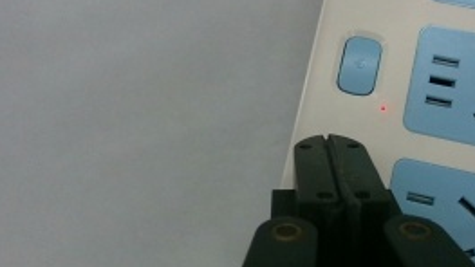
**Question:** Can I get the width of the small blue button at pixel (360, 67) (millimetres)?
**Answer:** Around 12 millimetres.

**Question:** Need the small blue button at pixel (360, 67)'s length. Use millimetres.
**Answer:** Around 18 millimetres.

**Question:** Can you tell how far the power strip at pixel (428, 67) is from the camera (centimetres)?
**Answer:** Around 11.9 centimetres.

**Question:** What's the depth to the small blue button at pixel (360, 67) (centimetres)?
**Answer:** Around 12.1 centimetres.

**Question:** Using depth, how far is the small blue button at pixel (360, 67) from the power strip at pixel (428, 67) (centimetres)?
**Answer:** Around 2.1 centimetres.

